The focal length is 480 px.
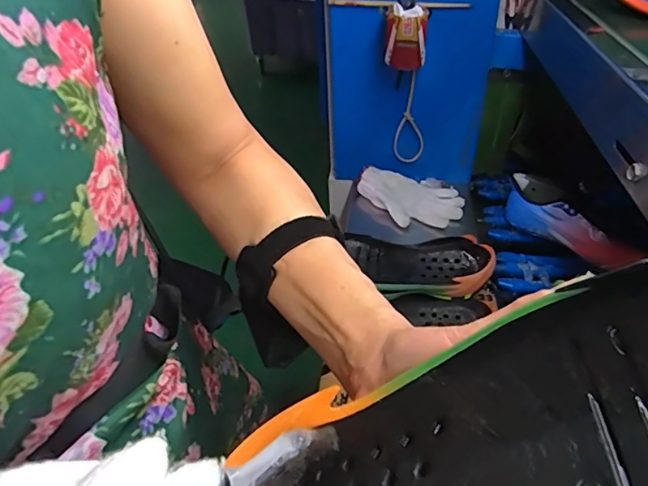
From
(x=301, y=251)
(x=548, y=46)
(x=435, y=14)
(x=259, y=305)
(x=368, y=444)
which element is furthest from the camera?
(x=435, y=14)

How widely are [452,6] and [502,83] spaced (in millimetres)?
185

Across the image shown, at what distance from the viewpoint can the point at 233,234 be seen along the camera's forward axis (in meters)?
0.356

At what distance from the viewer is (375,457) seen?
21.9 cm

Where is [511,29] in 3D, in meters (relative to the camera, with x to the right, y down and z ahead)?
(0.328, -0.375, 0.778)

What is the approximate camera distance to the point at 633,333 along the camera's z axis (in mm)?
161

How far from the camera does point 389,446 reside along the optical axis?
0.707 feet

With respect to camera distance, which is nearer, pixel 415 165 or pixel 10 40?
pixel 10 40

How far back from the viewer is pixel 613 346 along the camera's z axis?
0.547 ft

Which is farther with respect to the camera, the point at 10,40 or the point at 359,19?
the point at 359,19

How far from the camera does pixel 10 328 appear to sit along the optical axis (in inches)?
7.08

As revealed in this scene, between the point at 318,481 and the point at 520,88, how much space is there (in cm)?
80.4

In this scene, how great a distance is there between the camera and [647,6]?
1.832 ft

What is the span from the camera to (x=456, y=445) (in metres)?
0.191

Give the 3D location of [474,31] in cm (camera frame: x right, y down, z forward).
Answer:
(26.1, -36.7, 77.9)

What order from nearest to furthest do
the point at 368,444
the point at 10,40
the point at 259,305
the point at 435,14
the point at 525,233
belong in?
the point at 10,40
the point at 368,444
the point at 259,305
the point at 435,14
the point at 525,233

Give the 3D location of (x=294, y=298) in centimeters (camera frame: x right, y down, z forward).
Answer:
(-1.5, 3.4, 31.0)

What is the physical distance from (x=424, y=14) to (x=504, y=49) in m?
0.169

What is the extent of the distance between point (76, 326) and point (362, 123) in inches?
31.08

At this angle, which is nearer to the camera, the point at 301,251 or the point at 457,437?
the point at 457,437

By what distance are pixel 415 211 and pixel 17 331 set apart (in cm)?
73.7

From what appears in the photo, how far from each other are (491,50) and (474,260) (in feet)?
1.279

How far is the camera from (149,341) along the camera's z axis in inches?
12.87
